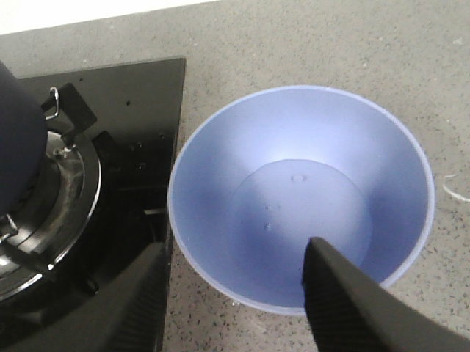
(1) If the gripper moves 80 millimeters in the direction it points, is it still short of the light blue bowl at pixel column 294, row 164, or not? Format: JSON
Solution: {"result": true}
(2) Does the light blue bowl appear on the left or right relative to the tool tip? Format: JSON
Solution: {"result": "right"}
